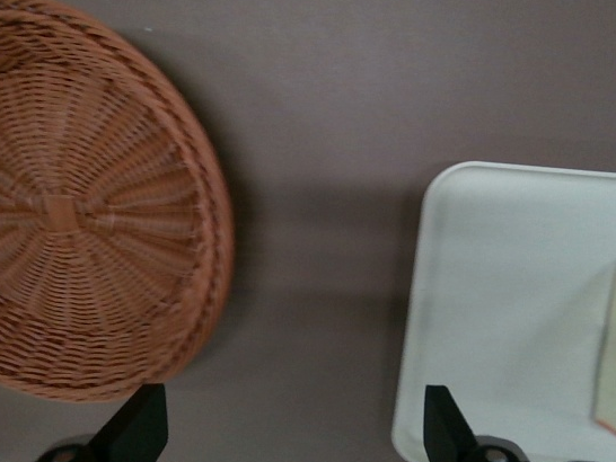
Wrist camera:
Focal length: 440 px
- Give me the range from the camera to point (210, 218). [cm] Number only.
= 28.8
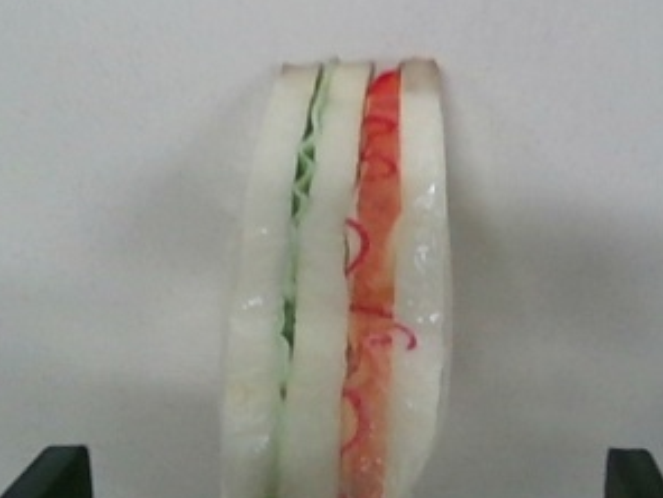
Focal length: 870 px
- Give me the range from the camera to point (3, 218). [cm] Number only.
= 26.9
